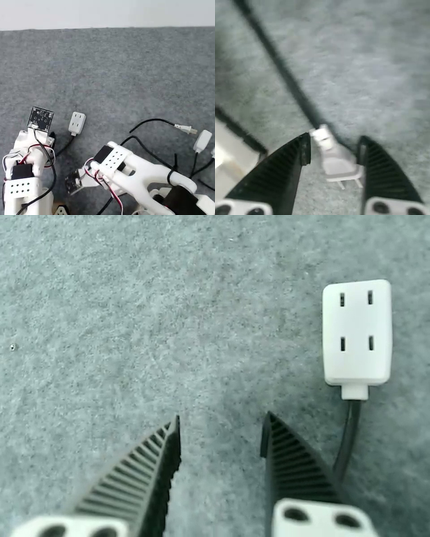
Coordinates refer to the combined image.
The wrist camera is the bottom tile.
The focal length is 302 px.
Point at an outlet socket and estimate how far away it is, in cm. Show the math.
Pixel: (356, 332)
Edge pixels: (356, 282), (358, 399)
Span in pixels = sqrt((358 - 356)**2 + (399 - 282)**2) = 117 px
Physical span ~ 5.5 cm
Distance from the camera = focal length * physical span / span in pixels = 302 * 5.5 / 117 = 14.2 cm
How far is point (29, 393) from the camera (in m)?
0.21
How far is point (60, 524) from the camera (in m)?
0.07
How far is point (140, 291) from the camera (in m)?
0.21
